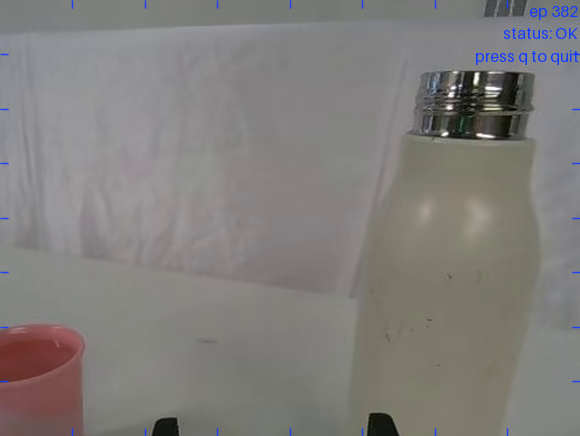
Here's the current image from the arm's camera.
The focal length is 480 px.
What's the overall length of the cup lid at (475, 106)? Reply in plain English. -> Judging from the image, the cup lid at (475, 106) is about 1.5 inches long.
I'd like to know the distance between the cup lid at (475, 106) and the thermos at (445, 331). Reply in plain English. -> A string stretched from the cup lid at (475, 106) to the thermos at (445, 331) would measure 3.2 inches.
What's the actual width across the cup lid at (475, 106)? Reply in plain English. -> The real width of the cup lid at (475, 106) is roughly 0.9 inches.
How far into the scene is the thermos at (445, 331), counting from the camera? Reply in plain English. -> Along the camera's viewing axis, the thermos at (445, 331) is 6.9 inches out.
